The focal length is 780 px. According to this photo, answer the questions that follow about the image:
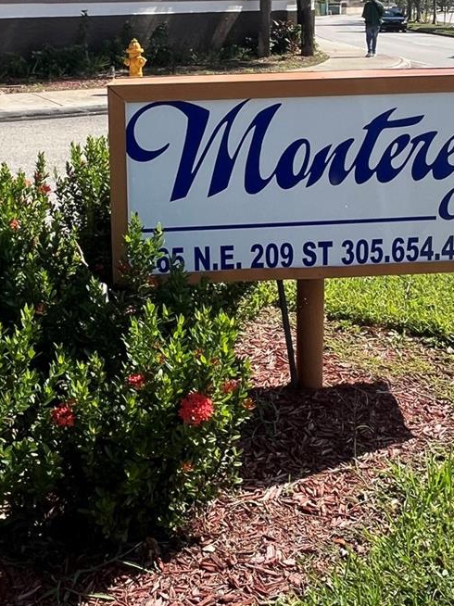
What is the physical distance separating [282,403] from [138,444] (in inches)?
48.7

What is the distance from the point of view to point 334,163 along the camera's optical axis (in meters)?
2.94

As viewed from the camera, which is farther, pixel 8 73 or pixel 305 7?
pixel 305 7

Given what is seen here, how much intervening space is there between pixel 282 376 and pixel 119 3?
16.2m

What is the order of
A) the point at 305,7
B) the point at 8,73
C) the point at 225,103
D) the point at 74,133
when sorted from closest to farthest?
1. the point at 225,103
2. the point at 74,133
3. the point at 8,73
4. the point at 305,7

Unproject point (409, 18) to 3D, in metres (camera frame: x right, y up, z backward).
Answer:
(15.75, 24.38, -65.15)

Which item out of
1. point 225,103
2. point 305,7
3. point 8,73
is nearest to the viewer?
point 225,103

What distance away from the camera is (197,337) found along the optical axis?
7.97 feet

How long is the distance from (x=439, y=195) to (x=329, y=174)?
1.54 feet

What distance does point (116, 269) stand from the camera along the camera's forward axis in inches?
109

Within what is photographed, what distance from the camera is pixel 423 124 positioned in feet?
9.63

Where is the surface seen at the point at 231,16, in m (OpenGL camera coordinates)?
(0.11, 7.57, -19.96)

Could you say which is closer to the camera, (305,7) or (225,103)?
(225,103)

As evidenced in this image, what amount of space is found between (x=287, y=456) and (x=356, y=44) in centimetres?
3490

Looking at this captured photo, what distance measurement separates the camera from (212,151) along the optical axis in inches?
112

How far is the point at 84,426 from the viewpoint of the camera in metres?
2.28

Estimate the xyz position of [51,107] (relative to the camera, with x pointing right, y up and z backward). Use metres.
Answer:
(-3.01, 3.35, -13.05)

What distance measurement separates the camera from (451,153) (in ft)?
9.86

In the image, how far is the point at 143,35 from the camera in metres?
18.5

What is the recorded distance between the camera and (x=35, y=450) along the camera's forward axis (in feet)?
7.41

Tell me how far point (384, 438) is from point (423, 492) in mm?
391

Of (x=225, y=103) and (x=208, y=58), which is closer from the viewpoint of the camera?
(x=225, y=103)

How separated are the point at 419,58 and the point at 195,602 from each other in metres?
25.7
